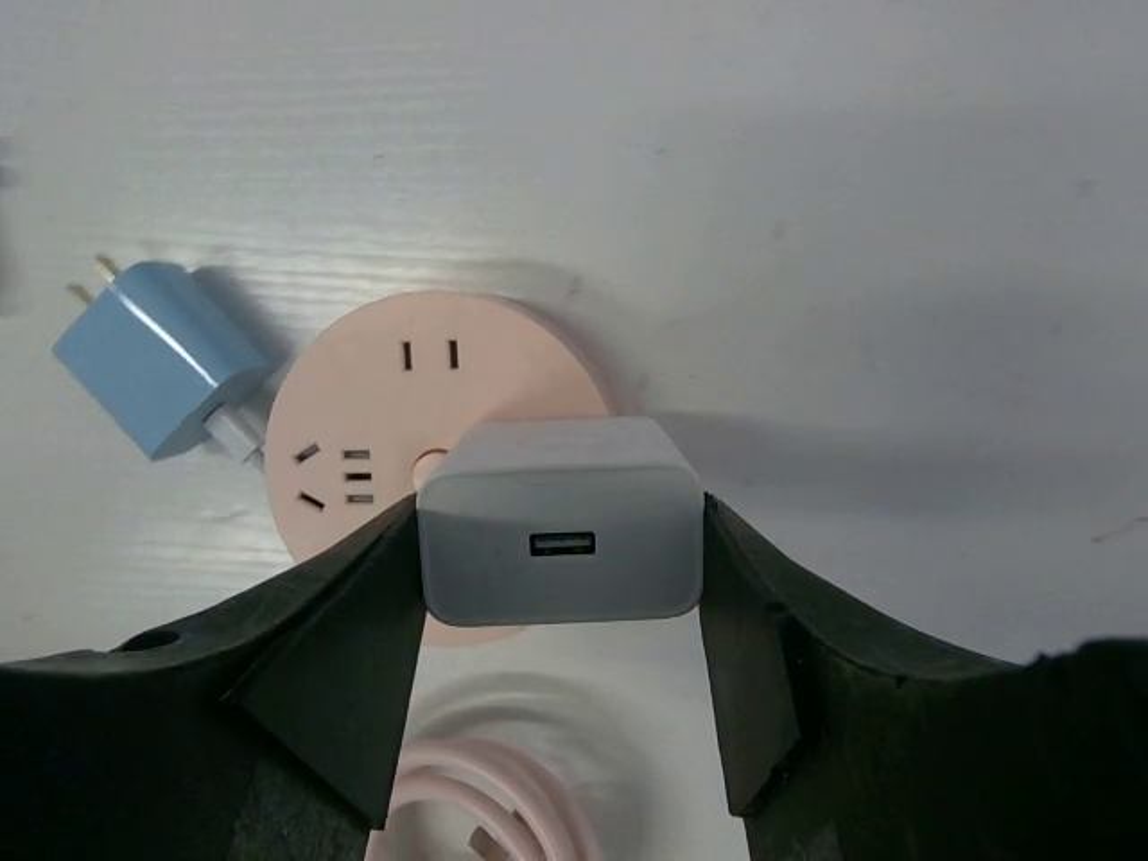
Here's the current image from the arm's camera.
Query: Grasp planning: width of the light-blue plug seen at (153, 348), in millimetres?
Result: 43 mm
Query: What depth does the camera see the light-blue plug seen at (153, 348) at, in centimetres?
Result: 19.5 cm
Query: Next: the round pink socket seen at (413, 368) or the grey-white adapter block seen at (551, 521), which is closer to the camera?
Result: the grey-white adapter block
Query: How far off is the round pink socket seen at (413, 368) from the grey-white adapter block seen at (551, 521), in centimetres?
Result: 7.9 cm
